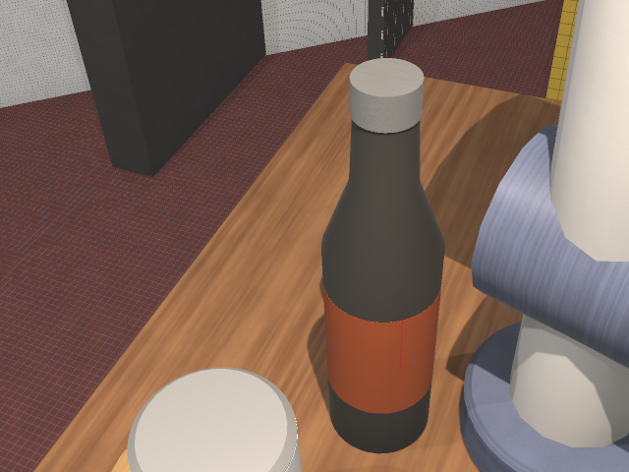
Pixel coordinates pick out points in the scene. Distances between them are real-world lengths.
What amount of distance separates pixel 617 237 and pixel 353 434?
7.96 inches

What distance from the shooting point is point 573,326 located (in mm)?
337

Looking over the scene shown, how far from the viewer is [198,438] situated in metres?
0.330

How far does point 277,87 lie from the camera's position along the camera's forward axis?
97.68 inches

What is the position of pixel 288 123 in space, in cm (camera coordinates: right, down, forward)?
(-7.9, -34.1, 232.6)

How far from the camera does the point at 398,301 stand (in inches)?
14.08

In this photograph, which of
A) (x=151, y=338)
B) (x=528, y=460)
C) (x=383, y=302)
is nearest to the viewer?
(x=383, y=302)

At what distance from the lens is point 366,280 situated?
0.352m

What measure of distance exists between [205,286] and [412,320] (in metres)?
0.219

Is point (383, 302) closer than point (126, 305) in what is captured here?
Yes

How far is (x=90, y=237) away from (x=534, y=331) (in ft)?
5.725

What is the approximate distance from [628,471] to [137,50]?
176.2 cm

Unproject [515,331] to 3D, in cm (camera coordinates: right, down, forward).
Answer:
(12.1, 5.8, 46.2)

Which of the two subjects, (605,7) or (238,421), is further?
(238,421)

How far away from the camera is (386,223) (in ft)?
1.112

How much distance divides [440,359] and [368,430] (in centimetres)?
8.6

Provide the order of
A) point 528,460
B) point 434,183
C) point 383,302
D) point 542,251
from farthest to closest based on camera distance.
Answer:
point 434,183, point 528,460, point 383,302, point 542,251

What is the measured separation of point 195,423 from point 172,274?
5.123 ft

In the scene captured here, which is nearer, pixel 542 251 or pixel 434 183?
pixel 542 251

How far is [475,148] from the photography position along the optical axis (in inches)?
25.84

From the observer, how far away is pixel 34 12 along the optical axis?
230.1 centimetres

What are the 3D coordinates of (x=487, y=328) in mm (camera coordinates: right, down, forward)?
(115, 62, 510)

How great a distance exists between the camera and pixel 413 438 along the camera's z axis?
445 millimetres
